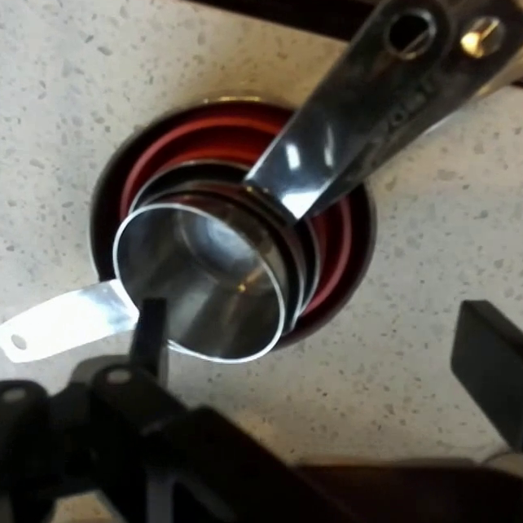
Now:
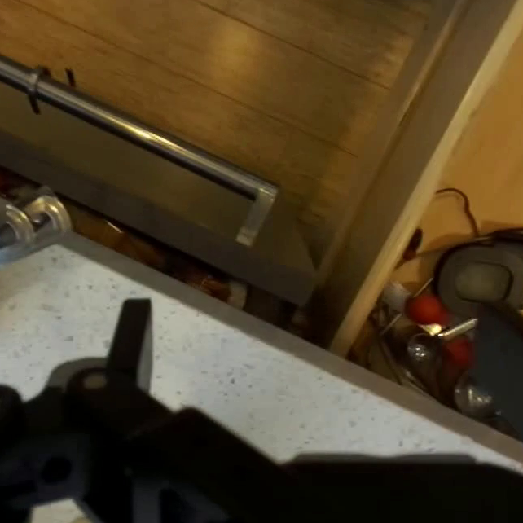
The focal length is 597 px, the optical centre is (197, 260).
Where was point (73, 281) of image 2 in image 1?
[489, 126]
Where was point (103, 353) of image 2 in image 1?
out of view
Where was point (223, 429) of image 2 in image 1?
on the gripper
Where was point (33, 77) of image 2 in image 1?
out of view
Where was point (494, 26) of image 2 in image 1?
out of view
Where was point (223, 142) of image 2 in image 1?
hidden
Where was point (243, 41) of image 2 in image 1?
out of view
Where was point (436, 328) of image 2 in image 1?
out of view
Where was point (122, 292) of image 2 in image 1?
out of view
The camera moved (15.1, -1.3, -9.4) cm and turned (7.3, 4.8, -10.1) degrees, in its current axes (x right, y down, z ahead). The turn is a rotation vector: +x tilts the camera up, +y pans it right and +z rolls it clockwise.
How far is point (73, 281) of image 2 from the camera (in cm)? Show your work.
In image 1: (489, 126)
Lens distortion: small
Corrected for the turn = (489, 126) rotated by (-7.3, -4.8, 10.1) degrees = (437, 253)
Disparity in x = 437 - 73 = 364 px
Pixels from centre = 437 - 197 = 240 px
Depth = (focal length × move right - pixels from centre × move ahead) / disparity = (597 × 15.1 - 240 × (-9.4)) / 364 = (9014.7 - (-2256)) / 364 = 11270.7 / 364 = 31.0 cm
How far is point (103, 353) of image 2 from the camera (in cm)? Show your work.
In image 1: out of view, so can't triangulate
Depth ≈ 31.7 cm
